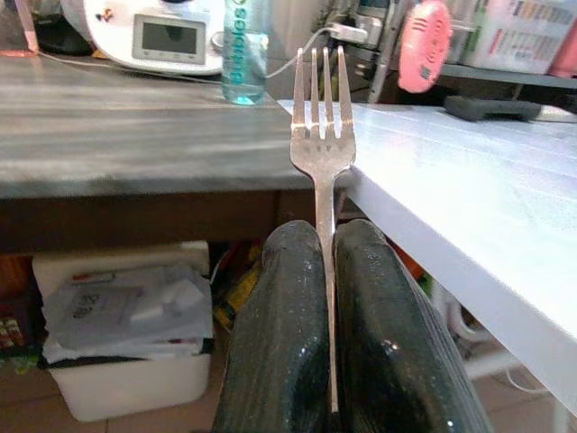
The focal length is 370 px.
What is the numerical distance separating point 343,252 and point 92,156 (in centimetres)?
35.0

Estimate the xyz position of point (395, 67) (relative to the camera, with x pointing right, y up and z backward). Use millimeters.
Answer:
(217, 293, -755)

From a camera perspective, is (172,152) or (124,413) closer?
(172,152)

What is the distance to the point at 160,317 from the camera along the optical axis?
0.79m

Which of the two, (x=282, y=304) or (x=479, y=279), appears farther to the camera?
(x=479, y=279)

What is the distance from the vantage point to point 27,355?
93.1 cm

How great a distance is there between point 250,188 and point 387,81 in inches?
21.40

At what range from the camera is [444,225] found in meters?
0.36

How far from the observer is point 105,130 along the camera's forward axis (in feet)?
1.40

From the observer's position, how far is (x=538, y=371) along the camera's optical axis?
265mm

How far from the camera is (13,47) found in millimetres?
690

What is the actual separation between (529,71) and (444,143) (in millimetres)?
386

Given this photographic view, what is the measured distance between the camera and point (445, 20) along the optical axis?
26.28 inches

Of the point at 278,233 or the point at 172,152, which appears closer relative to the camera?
the point at 278,233

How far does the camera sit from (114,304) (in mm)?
797

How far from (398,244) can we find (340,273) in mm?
342

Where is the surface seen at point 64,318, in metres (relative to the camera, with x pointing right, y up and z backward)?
(-0.463, -0.224, -0.750)

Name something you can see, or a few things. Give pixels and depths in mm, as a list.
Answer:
- fork [323,135]: 132 mm
